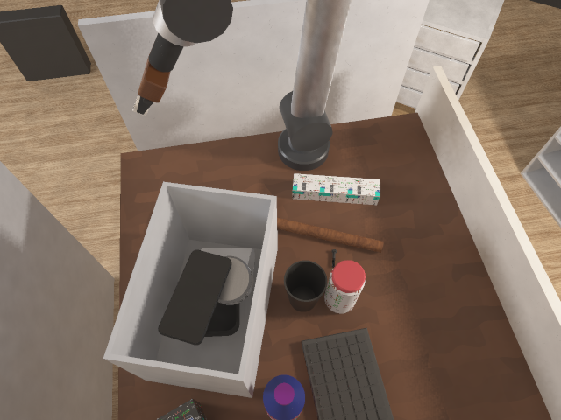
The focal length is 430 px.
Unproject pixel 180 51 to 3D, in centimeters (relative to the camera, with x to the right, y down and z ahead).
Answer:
(-15.8, -25.1, 67.6)

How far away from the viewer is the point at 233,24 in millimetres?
972

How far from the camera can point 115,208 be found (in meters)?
1.867

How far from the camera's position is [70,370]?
1.213m

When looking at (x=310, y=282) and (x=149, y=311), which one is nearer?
(x=149, y=311)

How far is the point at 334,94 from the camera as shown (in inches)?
48.26

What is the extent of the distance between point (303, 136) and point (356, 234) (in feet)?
0.792

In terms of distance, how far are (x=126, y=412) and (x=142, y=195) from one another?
0.458m

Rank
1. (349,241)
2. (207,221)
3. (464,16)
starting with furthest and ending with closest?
(464,16), (349,241), (207,221)

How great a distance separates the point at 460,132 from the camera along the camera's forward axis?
918mm

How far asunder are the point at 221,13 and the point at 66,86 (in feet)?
6.479

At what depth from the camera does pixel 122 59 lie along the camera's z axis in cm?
100.1

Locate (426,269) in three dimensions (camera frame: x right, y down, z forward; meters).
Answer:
(0.306, 0.126, 0.899)

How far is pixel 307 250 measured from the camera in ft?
3.024

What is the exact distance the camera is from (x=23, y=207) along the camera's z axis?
1.090 meters

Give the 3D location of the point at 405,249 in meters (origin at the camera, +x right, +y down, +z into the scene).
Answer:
(0.269, 0.086, 0.922)

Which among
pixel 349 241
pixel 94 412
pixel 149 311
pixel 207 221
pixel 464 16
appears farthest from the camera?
pixel 464 16

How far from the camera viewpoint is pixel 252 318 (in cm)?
63.0

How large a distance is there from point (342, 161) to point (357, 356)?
1.504 feet

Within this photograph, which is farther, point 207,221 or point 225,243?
point 225,243

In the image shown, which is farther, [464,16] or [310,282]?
[464,16]

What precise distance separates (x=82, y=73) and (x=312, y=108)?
6.041 feet

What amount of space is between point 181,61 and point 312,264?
23.55 inches
